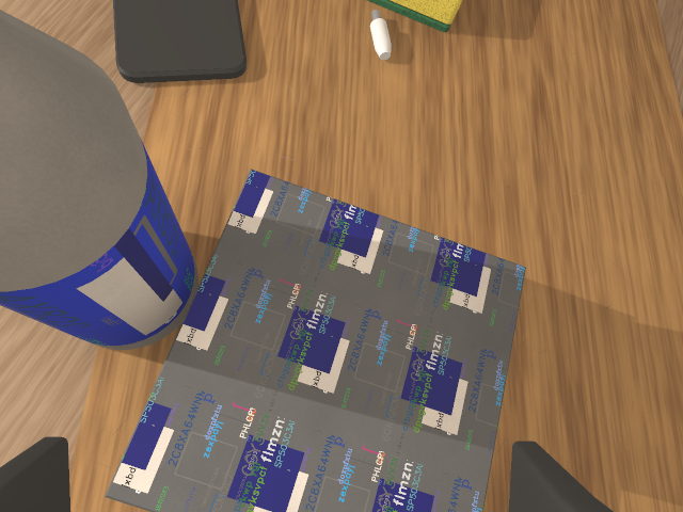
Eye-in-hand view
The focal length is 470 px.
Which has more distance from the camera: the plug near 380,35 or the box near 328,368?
plug
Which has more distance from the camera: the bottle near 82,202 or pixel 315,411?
pixel 315,411
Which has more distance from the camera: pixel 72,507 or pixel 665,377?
pixel 665,377
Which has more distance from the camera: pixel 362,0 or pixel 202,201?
pixel 362,0
